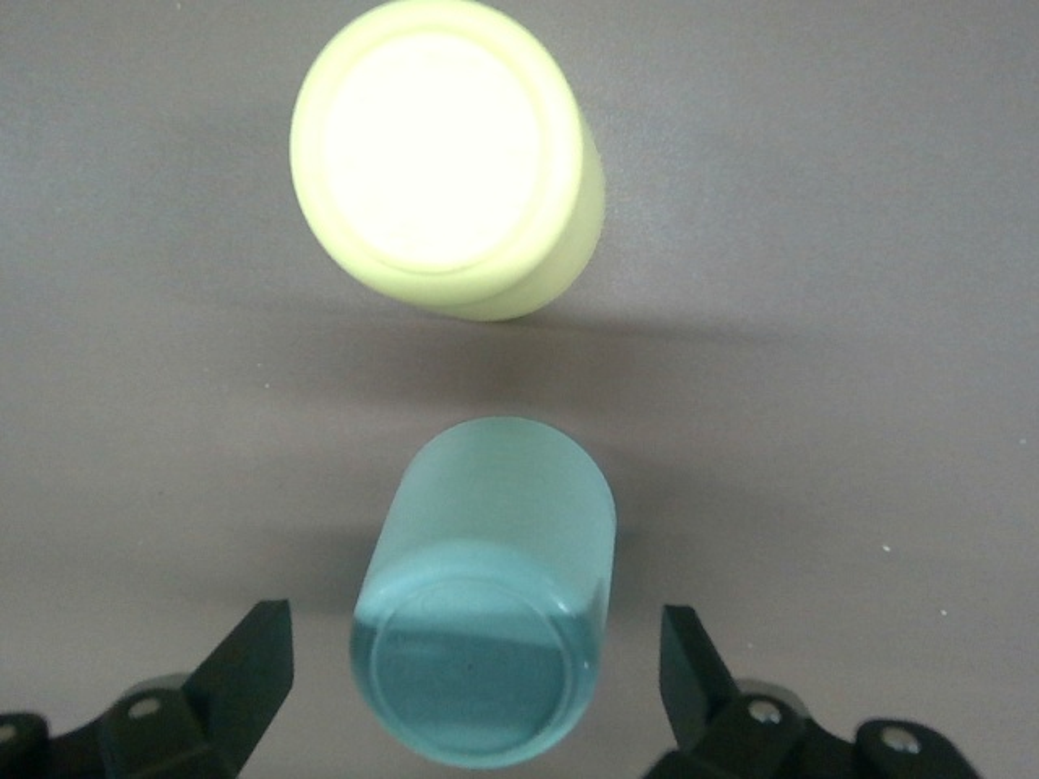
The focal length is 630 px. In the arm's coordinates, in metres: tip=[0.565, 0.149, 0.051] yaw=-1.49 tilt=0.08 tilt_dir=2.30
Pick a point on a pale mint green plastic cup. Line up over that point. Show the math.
Pale mint green plastic cup: pixel (481, 609)
Going straight down, the gripper lands at: (482, 620)
Gap right in the image ≈ 0.003 m
Gap up in the image ≈ 0.018 m
Image right, in the arm's axes = (cos(yaw), sin(yaw)) = (cos(-1.49), sin(-1.49)) = (0.081, -0.997)
Image up, in the arm's axes = (-sin(yaw), cos(yaw)) = (0.997, 0.081)
Move = gap right × image right + gap up × image up = 0.003 × (0.081, -0.997) + 0.018 × (0.997, 0.081) = (0.018, -0.002) m
Goal = tip + move = (0.565, 0.149) + (0.018, -0.002) = (0.583, 0.147) m
Distance to move = √(0.018² + (-0.002)²) = 0.018 m
Already lined up (within 0.02 m)? 0.018 < 0.02, so yes
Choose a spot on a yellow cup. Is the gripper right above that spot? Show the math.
Yellow cup: pixel (448, 169)
Going straight down, the gripper lands at: (482, 620)
Gap right in the image ≈ 0.000 m
Gap up in the image ≈ 0.107 m
Image right, in the arm's axes = (cos(yaw), sin(yaw)) = (cos(-1.49), sin(-1.49)) = (0.081, -0.997)
Image up, in the arm's axes = (-sin(yaw), cos(yaw)) = (0.997, 0.081)
Move = gap right × image right + gap up × image up = 0.000 × (0.081, -0.997) + 0.107 × (0.997, 0.081) = (0.107, 0.009) m
Goal = tip + move = (0.565, 0.149) + (0.107, 0.009) = (0.672, 0.158) m
Distance to move = √(0.107² + 0.009²) = 0.107 m
Lined up (within 0.02 m)? 0.107 ≥ 0.02, so no
